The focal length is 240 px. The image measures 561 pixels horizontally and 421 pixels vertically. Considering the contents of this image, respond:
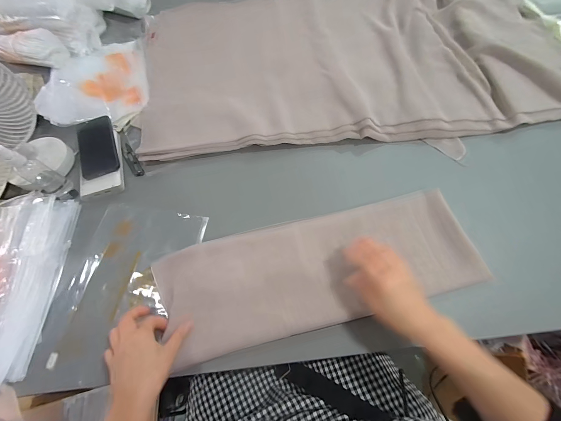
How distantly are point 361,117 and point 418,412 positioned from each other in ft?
1.77

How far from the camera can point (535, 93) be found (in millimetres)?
546

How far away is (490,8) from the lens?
0.67m

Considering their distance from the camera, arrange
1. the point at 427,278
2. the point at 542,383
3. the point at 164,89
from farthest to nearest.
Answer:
the point at 542,383
the point at 164,89
the point at 427,278

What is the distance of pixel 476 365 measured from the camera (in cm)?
28.8

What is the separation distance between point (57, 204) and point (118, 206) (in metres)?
0.11

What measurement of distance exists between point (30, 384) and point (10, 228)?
27.3cm

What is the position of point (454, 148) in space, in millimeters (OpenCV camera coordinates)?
(378, -134, 529)

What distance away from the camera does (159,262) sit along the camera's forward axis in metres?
0.43

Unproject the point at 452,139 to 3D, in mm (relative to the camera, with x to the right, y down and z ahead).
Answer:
(373, -154, 528)

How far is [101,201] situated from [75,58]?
487mm

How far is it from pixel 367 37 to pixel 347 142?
1.151 ft

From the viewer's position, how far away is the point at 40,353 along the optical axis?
1.281 feet

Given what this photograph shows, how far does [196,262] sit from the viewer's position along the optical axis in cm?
43.9

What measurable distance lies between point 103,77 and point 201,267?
1.969 feet

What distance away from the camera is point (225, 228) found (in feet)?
1.67

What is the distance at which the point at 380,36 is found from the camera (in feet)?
2.15

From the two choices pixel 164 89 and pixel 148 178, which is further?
pixel 164 89

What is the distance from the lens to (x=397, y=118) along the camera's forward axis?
53.2 cm

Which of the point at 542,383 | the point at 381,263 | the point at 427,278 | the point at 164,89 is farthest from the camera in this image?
the point at 542,383

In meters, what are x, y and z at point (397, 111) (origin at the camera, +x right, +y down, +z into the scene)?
(0.259, -0.218, 0.538)

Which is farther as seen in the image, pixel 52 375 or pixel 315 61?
pixel 315 61

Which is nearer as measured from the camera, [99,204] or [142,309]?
[142,309]
